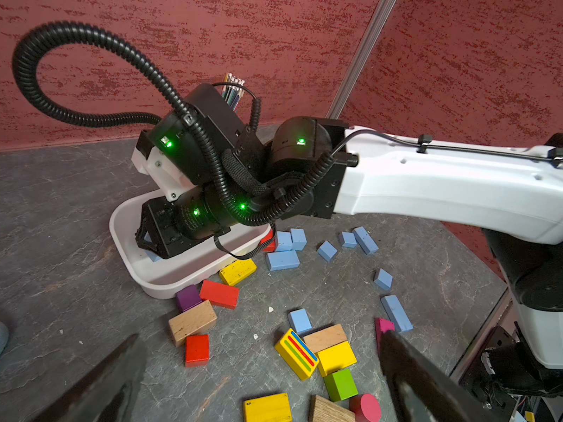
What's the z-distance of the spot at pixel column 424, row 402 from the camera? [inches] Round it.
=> About 3 in.
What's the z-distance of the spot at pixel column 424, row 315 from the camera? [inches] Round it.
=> About 20 in.
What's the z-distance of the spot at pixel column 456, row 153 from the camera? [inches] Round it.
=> About 8 in.
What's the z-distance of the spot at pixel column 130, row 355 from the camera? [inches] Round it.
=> About 3 in.
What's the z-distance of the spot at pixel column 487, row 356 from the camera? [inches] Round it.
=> About 18 in.
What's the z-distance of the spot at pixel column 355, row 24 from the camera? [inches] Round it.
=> About 29 in.
